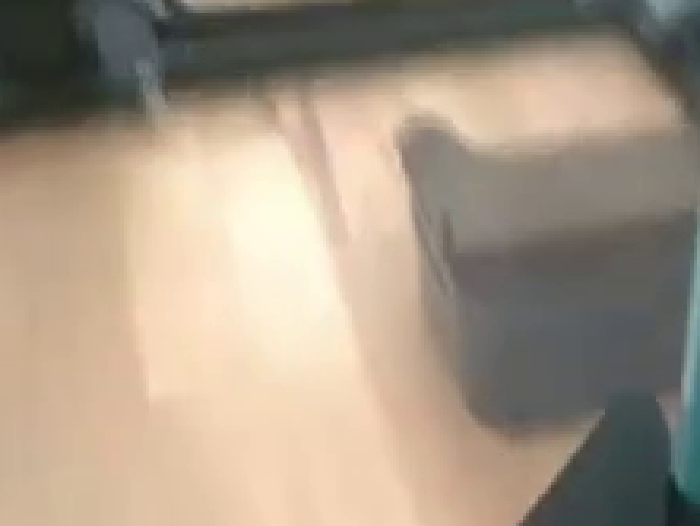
(1) How far is the point at x=245, y=33 from where the picture was taken, in cm? Reply in plain English.
Solution: 69.4cm, roughly.
(2) How far is the point at x=647, y=239 from where the picture was taken, in cm? Reply in plain English.
Solution: 53.8cm, roughly.
(3) How far is the point at x=600, y=147 from where the picture was taken, in cm? Reply in plain English.
Solution: 51.1cm, roughly.
